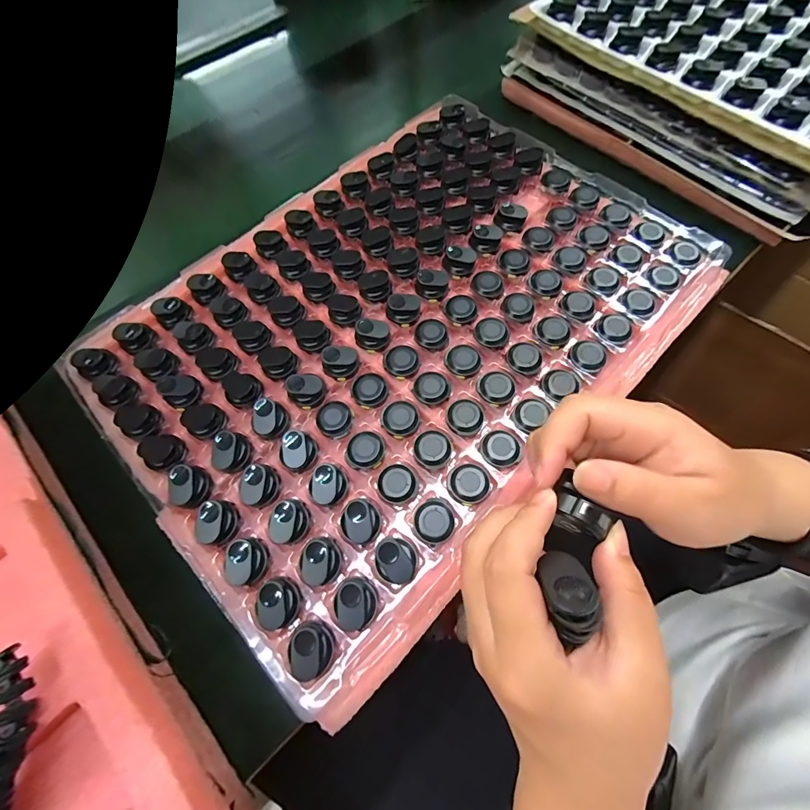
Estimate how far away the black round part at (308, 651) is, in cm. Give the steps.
Opposite edges: (308, 620), (308, 682)
Physical size ~ 3.9 cm
Size in pixels = 682 - 620 = 62 px
Focal length ~ 380 px
Depth = focal length * physical size / size in pixels = 380 * 3.9 / 62 = 23.9 cm
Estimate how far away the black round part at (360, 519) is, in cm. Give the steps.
Opposite edges: (360, 499), (360, 545)
Physical size ~ 3.3 cm
Size in pixels = 545 - 499 = 46 px
Depth = focal length * physical size / size in pixels = 380 * 3.3 / 46 = 27.3 cm
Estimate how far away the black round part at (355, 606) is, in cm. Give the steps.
Opposite edges: (355, 577), (355, 633)
Physical size ~ 3.6 cm
Size in pixels = 633 - 577 = 56 px
Depth = focal length * physical size / size in pixels = 380 * 3.6 / 56 = 24.4 cm
